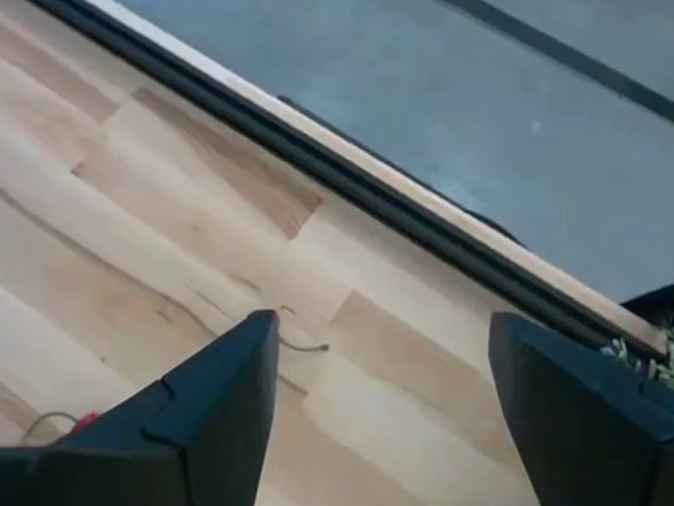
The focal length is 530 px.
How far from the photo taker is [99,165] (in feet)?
1.27

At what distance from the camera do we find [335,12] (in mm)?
1611

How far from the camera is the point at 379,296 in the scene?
362 millimetres

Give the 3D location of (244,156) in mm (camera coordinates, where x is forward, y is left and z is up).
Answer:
(395, 69, 73)

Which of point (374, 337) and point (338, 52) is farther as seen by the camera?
point (338, 52)

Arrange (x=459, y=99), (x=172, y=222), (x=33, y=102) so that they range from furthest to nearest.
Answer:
(x=459, y=99)
(x=33, y=102)
(x=172, y=222)

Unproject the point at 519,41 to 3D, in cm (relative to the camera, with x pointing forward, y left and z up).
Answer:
(162.0, -57.0, 66.1)

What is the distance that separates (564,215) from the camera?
140.7 centimetres

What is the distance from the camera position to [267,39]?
1553 mm

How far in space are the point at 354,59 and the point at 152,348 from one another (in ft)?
4.51

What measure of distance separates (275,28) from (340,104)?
0.33 m

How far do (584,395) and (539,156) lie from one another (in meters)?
1.53

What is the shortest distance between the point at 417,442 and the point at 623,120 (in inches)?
60.59

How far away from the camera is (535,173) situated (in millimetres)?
1449

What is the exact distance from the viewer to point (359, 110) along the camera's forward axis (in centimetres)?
148.3

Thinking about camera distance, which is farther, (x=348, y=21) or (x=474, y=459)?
(x=348, y=21)

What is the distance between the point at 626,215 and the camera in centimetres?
142.3

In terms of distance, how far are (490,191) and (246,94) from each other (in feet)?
3.69

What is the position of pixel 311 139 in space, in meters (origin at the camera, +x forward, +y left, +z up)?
(0.385, 0.019, 0.083)

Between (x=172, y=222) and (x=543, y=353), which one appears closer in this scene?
(x=543, y=353)

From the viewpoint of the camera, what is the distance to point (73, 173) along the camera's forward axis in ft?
1.26

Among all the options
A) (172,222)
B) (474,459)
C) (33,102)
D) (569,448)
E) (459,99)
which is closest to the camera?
(569,448)

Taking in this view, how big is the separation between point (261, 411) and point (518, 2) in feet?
6.22
